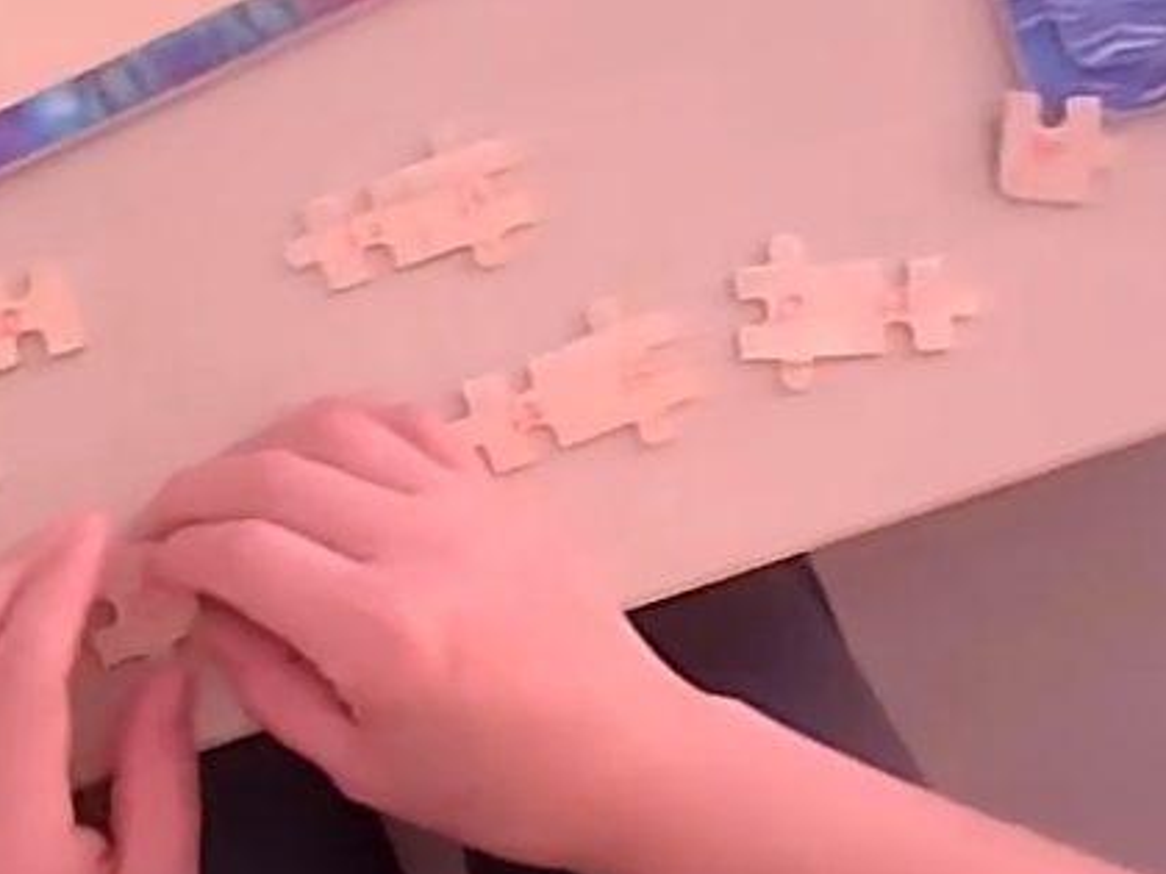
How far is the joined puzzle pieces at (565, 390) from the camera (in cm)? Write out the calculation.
Edges: (482, 459), (694, 338)
Actual size ~ 6.1 cm
Apparent size = sqrt((694 - 482)**2 + (459 - 338)**2) = 244 px
Focal length ~ 1600 px
Depth = focal length * actual size / apparent size = 1600 * 6.1 / 244 = 40.0 cm
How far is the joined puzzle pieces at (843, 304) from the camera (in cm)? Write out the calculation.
Edges: (731, 281), (979, 316)
Actual size ~ 6.3 cm
Apparent size = sqrt((979 - 731)**2 + (316 - 281)**2) = 250 px
Depth = focal length * actual size / apparent size = 1600 * 6.3 / 250 = 40.3 cm
